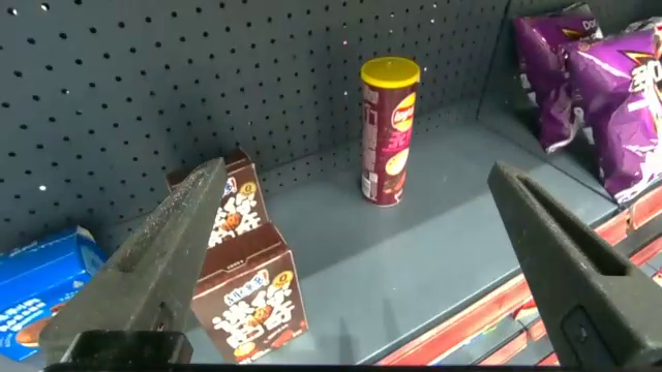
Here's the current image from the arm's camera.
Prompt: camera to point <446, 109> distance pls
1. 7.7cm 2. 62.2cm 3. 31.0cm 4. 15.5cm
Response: 2

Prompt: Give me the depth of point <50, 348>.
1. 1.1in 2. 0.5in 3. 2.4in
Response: 3

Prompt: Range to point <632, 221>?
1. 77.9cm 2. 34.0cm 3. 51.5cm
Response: 3

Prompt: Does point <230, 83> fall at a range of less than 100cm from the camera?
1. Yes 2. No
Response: 1

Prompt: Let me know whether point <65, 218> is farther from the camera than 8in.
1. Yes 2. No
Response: 1

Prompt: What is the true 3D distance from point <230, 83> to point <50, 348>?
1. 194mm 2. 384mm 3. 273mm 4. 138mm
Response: 2

